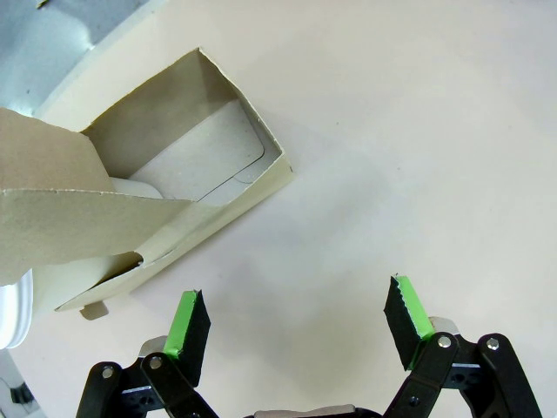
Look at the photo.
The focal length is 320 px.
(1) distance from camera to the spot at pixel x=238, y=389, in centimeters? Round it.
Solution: 24 cm
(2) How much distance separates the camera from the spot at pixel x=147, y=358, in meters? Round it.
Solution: 0.09 m
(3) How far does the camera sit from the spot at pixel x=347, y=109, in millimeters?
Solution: 241 mm
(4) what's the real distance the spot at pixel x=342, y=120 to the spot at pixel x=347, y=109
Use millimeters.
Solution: 11 mm
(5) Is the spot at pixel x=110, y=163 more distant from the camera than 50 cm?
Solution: No
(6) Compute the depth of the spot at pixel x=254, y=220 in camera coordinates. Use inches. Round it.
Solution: 10 in
